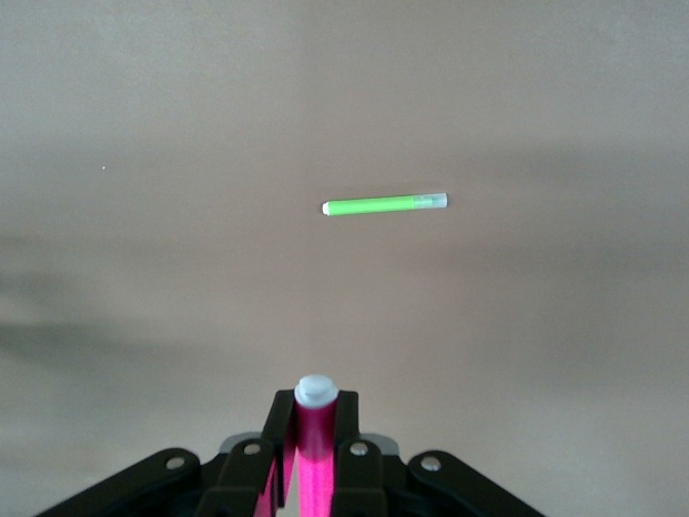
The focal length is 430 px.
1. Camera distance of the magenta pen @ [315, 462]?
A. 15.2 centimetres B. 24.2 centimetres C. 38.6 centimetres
A
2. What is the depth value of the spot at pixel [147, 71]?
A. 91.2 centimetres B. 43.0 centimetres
B
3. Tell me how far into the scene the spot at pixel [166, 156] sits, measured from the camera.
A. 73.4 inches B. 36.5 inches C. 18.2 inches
C
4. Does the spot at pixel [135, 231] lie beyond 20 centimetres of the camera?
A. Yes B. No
A
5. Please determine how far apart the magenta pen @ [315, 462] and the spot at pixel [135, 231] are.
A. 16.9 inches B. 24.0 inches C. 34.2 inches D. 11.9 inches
A
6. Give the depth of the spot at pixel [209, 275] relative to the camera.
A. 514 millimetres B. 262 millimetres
A
